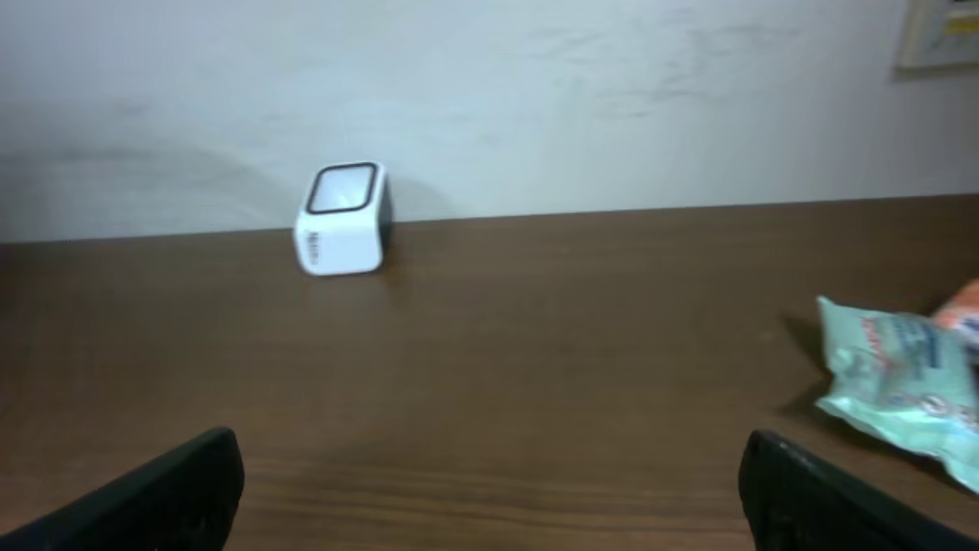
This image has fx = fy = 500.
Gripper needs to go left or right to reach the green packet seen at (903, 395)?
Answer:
Right.
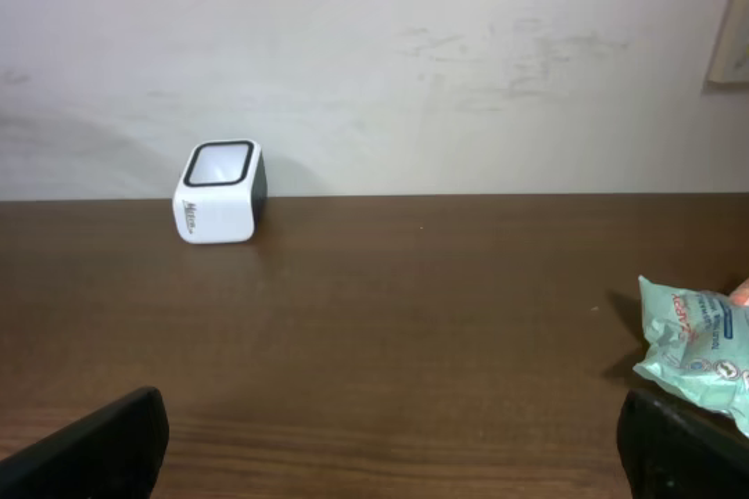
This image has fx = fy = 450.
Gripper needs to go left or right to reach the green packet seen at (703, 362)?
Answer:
Right.
